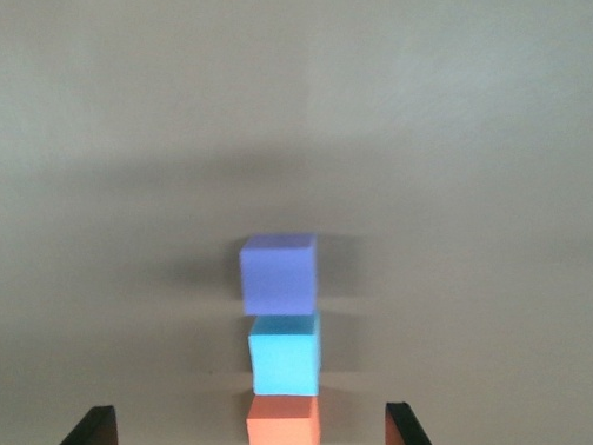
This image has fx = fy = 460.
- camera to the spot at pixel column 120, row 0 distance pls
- around 39.4 cm
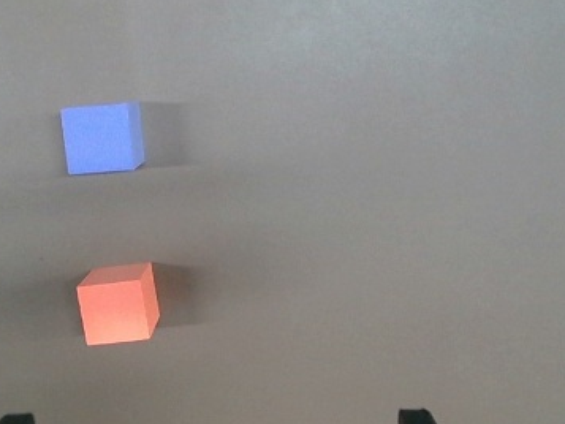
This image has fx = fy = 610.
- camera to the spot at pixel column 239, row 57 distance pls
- around 58.2 cm
